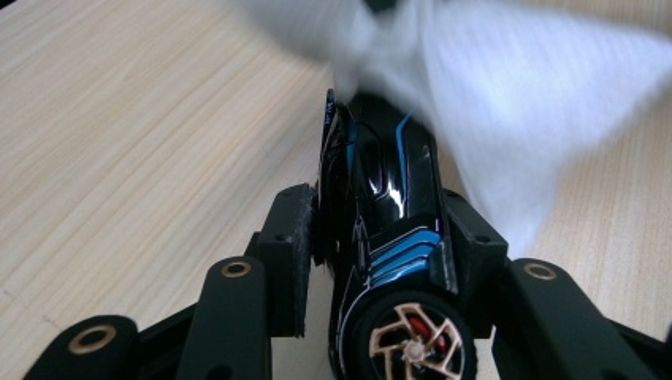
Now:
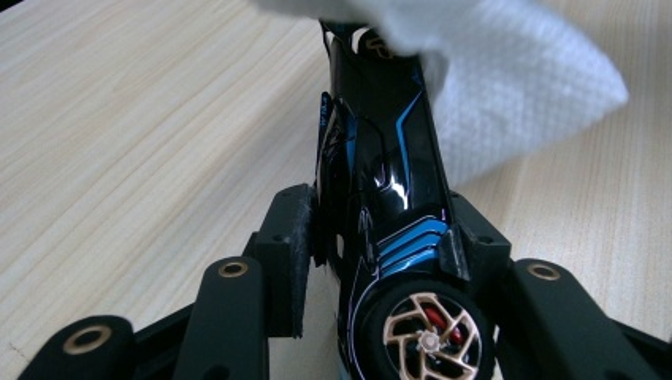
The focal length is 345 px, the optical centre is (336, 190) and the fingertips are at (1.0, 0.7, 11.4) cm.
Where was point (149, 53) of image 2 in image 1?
[159, 40]
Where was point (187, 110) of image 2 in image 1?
[198, 96]
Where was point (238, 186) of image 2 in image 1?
[240, 180]
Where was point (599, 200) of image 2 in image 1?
[596, 198]
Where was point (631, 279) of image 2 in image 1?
[624, 277]
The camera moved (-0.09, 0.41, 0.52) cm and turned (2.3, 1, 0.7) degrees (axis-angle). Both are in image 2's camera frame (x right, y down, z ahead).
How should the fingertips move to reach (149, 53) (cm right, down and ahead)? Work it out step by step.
Match in image 1: (159, 40)
Lens distortion: small
Corrected for the turn = (159, 40) rotated by (-2.3, -1, -0.7) degrees = (153, 57)
Parallax in x = 153 - 149 = 4 px, too small to triangulate
Estimated depth ≈ 23.6 cm
Right of the camera ≈ -12.9 cm
Down from the camera ≈ -9.5 cm
Offset = (right, down, depth) - fingertips = (-12.9, -9.5, 23.6) - (1.0, 0.7, 11.4) = (-13.9, -10.2, 12.2) cm
Between the fingers? no
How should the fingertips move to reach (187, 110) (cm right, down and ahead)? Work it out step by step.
Match in image 1: (198, 96)
Lens distortion: small
Corrected for the turn = (198, 96) rotated by (-2.3, -1, -0.7) degrees = (191, 112)
Parallax in x = 191 - 187 = 4 px, too small to triangulate
Estimated depth ≈ 19.9 cm
Right of the camera = (x - centre x) * depth / focal length = (187 - 336) * 19.9 / 345 = -8.6 cm
Down from the camera = (y - centre y) * depth / focal length = (110 - 190) * 19.9 / 345 = -4.6 cm
Offset = (right, down, depth) - fingertips = (-8.6, -4.6, 19.9) - (1.0, 0.7, 11.4) = (-9.6, -5.3, 8.5) cm
Between the fingers? no
